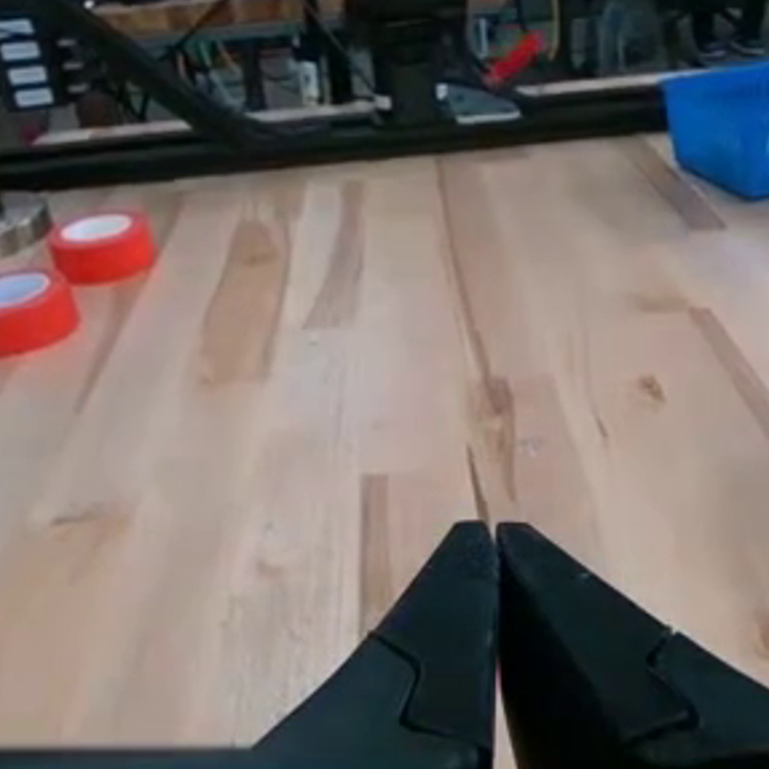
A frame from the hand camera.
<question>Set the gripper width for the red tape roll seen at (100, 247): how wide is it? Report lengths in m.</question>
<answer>The true width of the red tape roll seen at (100, 247) is 0.056 m.</answer>
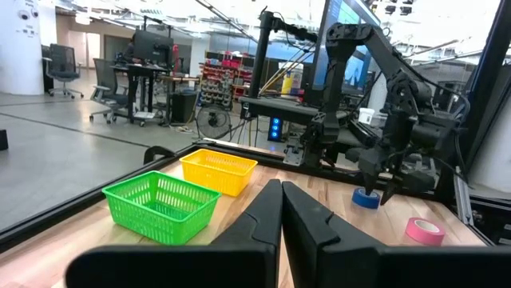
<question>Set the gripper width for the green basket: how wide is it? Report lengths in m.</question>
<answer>The true width of the green basket is 0.186 m.</answer>
